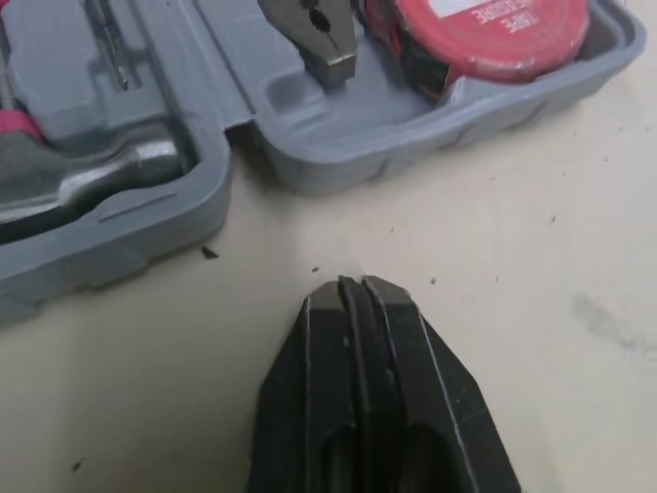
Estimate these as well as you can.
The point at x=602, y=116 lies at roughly 12.5 cm from the camera.
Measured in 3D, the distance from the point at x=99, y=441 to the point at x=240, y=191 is 6.5 cm.
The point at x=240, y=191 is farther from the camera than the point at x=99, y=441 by 2.5 cm.
